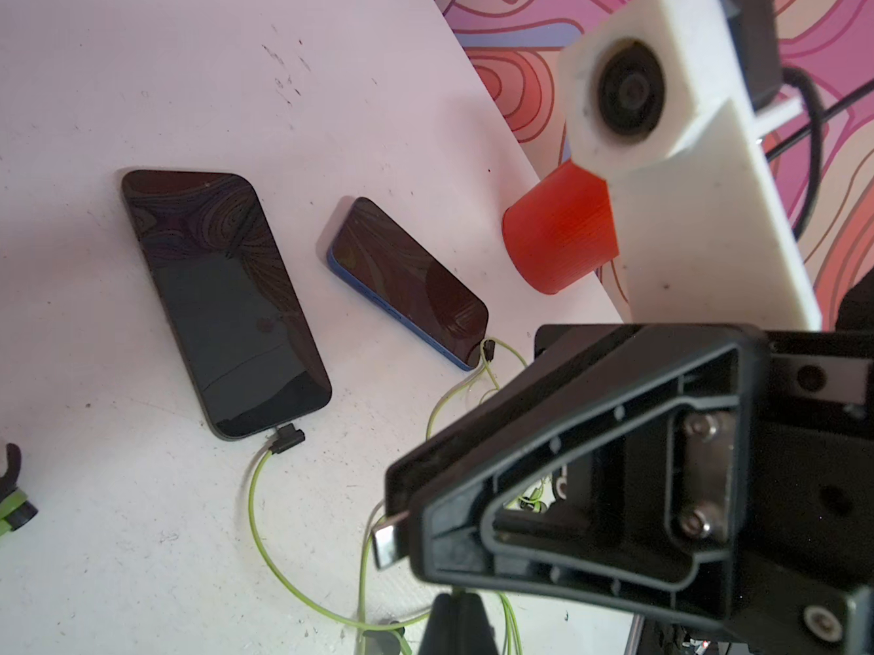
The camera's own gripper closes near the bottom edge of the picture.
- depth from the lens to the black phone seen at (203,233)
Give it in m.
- Along the camera's viewing axis, the black phone seen at (203,233) is 0.252 metres out.
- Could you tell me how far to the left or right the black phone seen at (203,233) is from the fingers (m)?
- I need to move sideways to line up with the black phone seen at (203,233), and the move is 0.142 metres left.
